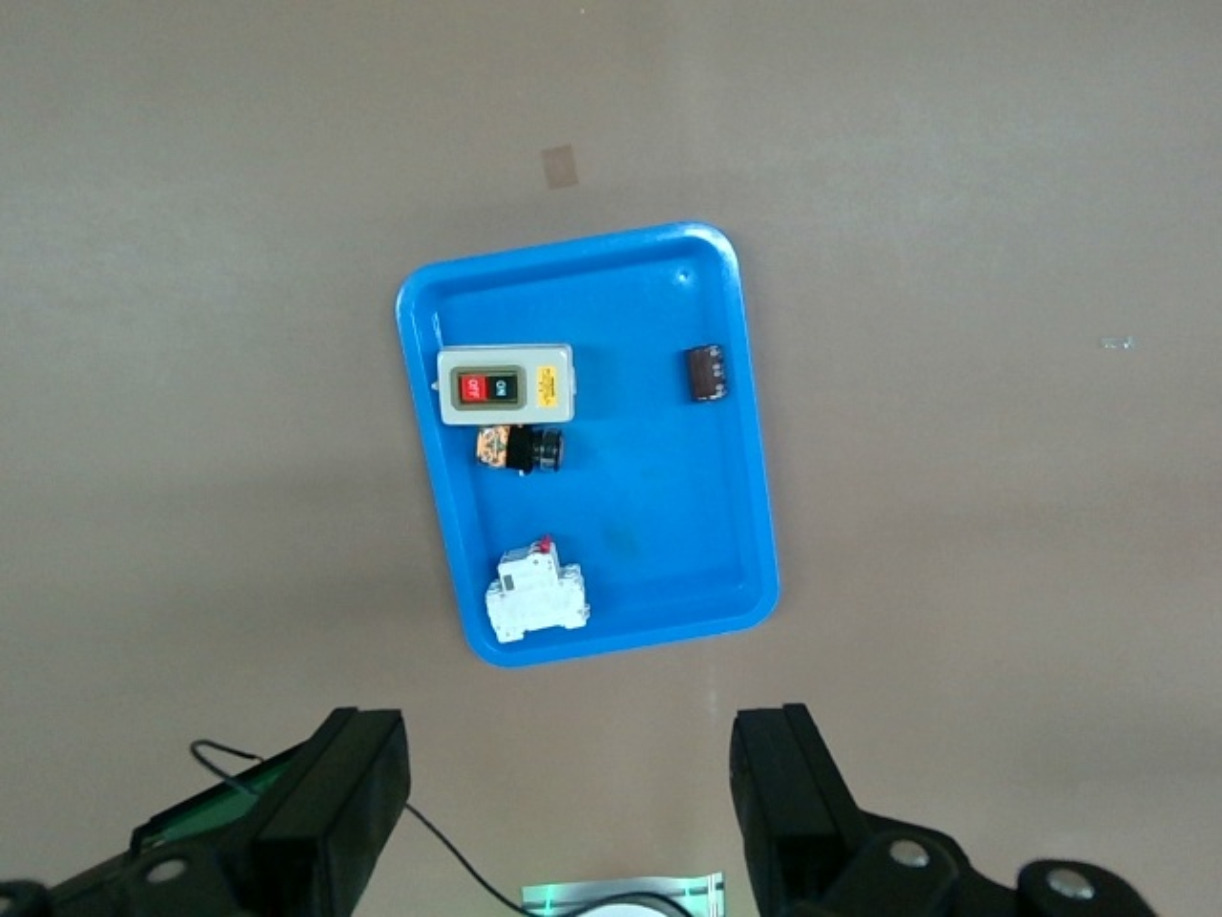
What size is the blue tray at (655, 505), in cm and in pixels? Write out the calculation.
Physical size ~ 33.1 cm
Edges: (559, 242), (626, 648)
Apparent size = sqrt((626 - 559)**2 + (648 - 242)**2) = 411 px
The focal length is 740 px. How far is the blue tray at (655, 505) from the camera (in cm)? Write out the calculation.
Distance = focal length * physical size / apparent size = 740 * 33.1 / 411 = 59.6 cm
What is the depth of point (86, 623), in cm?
63.6
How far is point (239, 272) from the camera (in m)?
0.58
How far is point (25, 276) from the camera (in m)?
0.58
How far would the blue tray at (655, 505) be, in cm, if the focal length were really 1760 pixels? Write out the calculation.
Distance = focal length * physical size / apparent size = 1760 * 33.1 / 411 = 141.7 cm
